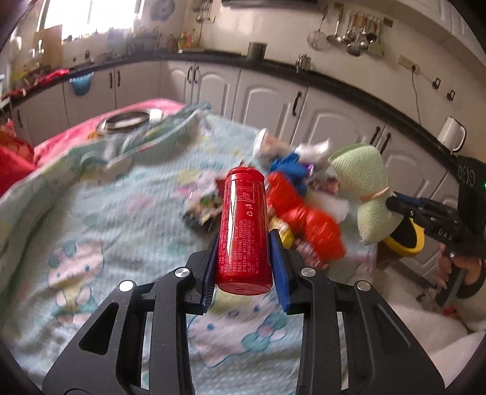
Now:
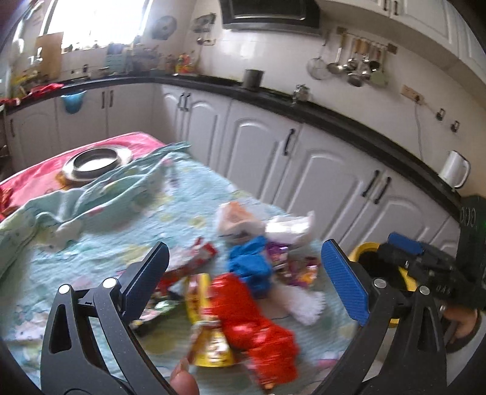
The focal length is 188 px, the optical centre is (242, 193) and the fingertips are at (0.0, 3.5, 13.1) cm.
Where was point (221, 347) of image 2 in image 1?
[281, 227]
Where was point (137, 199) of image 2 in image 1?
[181, 139]
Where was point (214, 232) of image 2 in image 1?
[256, 155]
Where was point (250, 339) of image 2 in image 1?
[303, 220]
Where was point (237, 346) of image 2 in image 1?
[294, 226]
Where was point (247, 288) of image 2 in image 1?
[292, 186]
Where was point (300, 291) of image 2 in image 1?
[329, 196]
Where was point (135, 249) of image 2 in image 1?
[187, 173]
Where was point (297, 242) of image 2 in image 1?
[319, 161]
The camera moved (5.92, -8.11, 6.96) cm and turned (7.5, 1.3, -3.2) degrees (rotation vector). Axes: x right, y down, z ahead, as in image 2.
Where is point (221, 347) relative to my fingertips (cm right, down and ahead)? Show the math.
Same point in image 1: (281, 227)
Lens distortion: too large to triangulate
Depth by eye ≈ 13.7 cm
Right of the camera ≈ -2.1 cm
Down from the camera ≈ 15.1 cm
From the fingertips = (right, down, depth) − fingertips = (-2.1, 15.1, 13.7) − (0.0, 3.5, 13.1) = (-2.1, 11.6, 0.6) cm
Would closing now pinch that exact spot? no
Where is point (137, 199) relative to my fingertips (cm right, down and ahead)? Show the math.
Same point in image 1: (181, 139)
Lens distortion: too large to triangulate
Depth by eye ≈ 30.3 cm
Right of the camera ≈ -19.2 cm
Down from the camera ≈ 1.1 cm
From the fingertips = (right, down, depth) − fingertips = (-19.2, 1.1, 30.3) − (0.0, 3.5, 13.1) = (-19.2, -2.4, 17.2) cm
Would closing now pinch that exact spot? no
